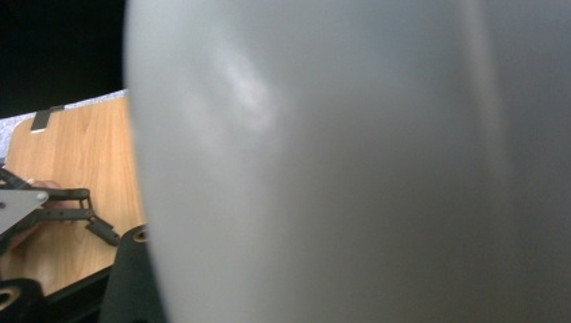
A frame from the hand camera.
So how far away from us is the surface at (120, 191) in this picture? Answer in cm.
Answer:
37.6 cm
depth from camera for the surface at (35, 162)
Answer in cm.
Answer:
40.8 cm
I'd like the distance from the camera to the surface at (61, 252). Answer in cm.
Answer:
32.5 cm
Estimate the distance between the camera and the surface at (27, 213). Answer in cm.
Answer:
25.2 cm
How much more distant than the surface at (135, 211) is the surface at (121, 147)? Answer in cm.
Answer:
6.8 cm
